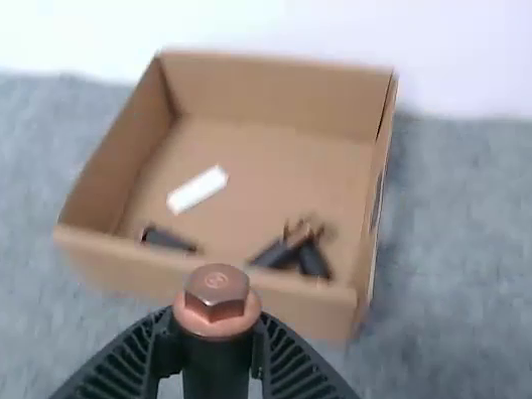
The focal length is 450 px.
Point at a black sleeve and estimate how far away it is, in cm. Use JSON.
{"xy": [214, 389], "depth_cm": 12.2}
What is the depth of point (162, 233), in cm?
33.2
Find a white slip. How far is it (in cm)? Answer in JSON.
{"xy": [197, 187], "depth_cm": 37.2}
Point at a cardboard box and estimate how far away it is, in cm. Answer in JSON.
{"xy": [110, 257], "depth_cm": 27.6}
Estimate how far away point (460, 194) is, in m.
0.354
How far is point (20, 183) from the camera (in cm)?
39.6
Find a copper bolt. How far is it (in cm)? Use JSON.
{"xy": [216, 299], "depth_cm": 11.1}
